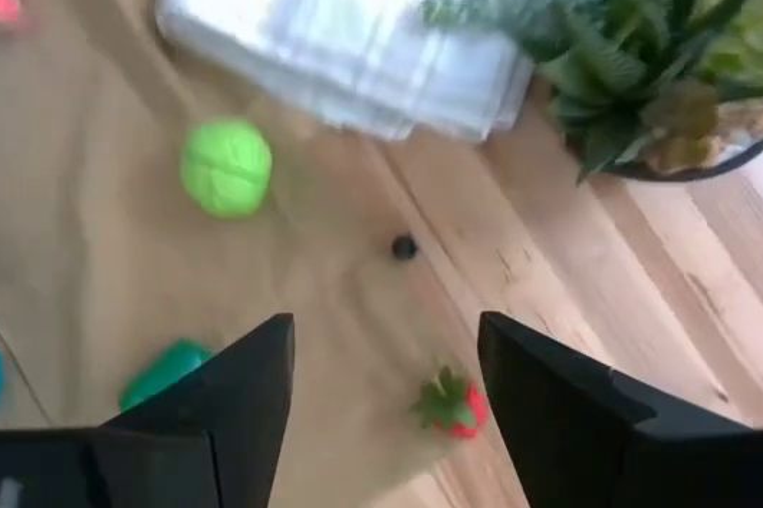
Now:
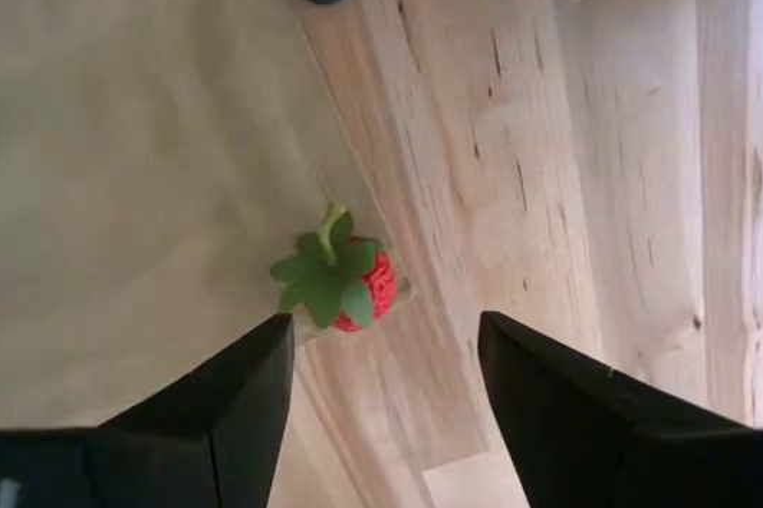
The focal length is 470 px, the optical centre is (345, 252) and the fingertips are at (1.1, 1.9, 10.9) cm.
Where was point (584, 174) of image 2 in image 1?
[582, 311]
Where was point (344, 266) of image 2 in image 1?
[450, 394]
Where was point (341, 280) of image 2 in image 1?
[451, 402]
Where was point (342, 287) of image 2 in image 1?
[453, 406]
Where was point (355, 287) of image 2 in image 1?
[460, 404]
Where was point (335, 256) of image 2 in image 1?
[444, 390]
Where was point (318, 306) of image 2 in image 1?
[444, 421]
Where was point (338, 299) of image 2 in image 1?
[452, 414]
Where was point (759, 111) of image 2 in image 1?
[676, 251]
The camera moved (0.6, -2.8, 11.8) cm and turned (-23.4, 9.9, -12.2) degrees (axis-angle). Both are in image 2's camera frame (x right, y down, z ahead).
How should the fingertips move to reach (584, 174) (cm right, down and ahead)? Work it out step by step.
Same point in image 1: (582, 311)
Lens distortion: small
Corrected for the turn = (582, 311) rotated by (23.4, -9.9, 12.2) degrees = (493, 158)
Shift in x = 493 − 584 = -91 px
Pixels from centre = 493 − 345 = 148 px
Depth = (focal length × move right − pixels from centre × move ahead) ÷ shift = (470 × 0.6 − 148 × 11.8) ÷ (-91) = (282 − 1746.4) ÷ (-91) = -1464.4 ÷ (-91) = 16.1 cm
Right of the camera = (x − centre x) × depth ÷ focal length = (584 − 345) × 16.1 ÷ 470 = 8.2 cm
Down from the camera = (y − centre y) × depth ÷ focal length = (174 − 252) × 16.1 ÷ 470 = -2.7 cm
From the fingertips = (right, down, depth) − fingertips = (8.2, -2.7, 16.1) − (1.1, 1.9, 10.9) = (7.1, -4.6, 5.2) cm
Between the fingers? no
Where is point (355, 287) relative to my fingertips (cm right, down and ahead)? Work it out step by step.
Same point in image 1: (460, 404)
Lens distortion: small
Corrected for the turn = (460, 404) rotated by (23.4, -9.9, 12.2) degrees = (360, 218)
Shift in y = 218 − 287 = -69 px
Pixels from centre = 218 − 252 = -34 px
Depth = (focal length × move down − pixels from centre × move ahead) ÷ shift = (470 × (-2.8) − (-34) × 11.8) ÷ (-69) = (-1316 − (-401.2)) ÷ (-69) = -914.8 ÷ (-69) = 13.3 cm
Right of the camera = (x − centre x) × depth ÷ focal length = (355 − 345) × 13.3 ÷ 470 = 0.3 cm
Down from the camera = (y − centre y) × depth ÷ focal length = (287 − 252) × 13.3 ÷ 470 = 1.0 cm
From the fingertips = (right, down, depth) − fingertips = (0.3, 1.0, 13.3) − (1.1, 1.9, 10.9) = (-0.8, -0.9, 2.4) cm
Between the fingers? no
